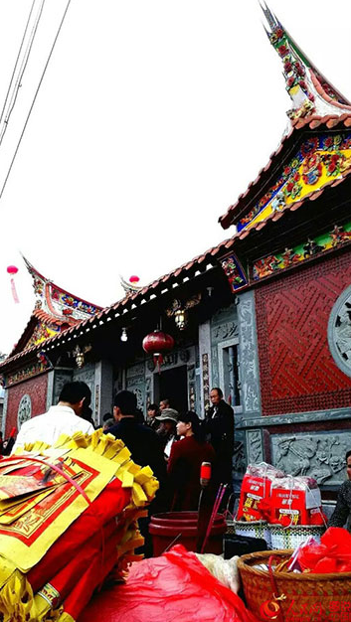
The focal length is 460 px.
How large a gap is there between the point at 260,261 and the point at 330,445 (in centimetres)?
229

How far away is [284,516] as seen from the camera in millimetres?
3805

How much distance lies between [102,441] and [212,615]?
60 cm

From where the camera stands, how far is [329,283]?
4.93m

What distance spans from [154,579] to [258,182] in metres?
5.42

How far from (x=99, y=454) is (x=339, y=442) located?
3.63 metres

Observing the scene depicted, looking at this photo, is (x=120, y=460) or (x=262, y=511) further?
(x=262, y=511)

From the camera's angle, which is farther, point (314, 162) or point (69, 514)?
point (314, 162)

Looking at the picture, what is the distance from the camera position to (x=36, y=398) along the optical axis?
38.5ft

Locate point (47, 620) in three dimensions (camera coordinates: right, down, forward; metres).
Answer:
(-0.32, 0.78, 1.17)

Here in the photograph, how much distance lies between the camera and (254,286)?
5797 millimetres

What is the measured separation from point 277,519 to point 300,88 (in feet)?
16.9

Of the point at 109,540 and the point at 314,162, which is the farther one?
the point at 314,162

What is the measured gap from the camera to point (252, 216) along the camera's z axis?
632cm

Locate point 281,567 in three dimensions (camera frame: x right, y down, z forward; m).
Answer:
(0.30, 0.74, 1.33)

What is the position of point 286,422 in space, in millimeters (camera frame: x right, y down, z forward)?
(1198, 1204, 5000)

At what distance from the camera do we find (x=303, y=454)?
4793 mm

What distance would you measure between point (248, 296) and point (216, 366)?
153 cm

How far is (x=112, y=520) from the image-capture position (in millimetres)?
1385

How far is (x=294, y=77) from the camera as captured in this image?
6.11m

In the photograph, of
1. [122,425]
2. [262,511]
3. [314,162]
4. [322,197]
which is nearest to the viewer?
[122,425]

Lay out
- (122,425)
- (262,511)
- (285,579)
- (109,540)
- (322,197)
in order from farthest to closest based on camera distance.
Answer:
(322,197) > (262,511) > (122,425) > (109,540) > (285,579)

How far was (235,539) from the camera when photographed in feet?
7.53
